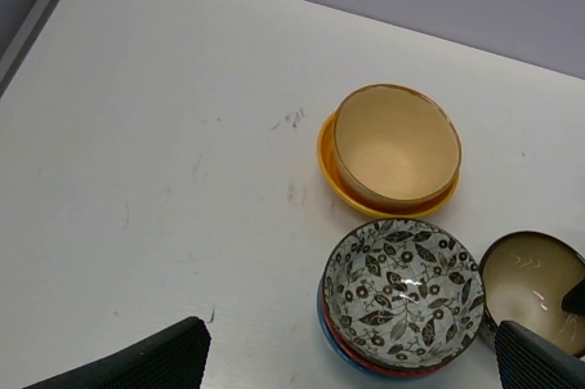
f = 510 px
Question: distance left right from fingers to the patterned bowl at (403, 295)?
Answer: right: 3.2 centimeters

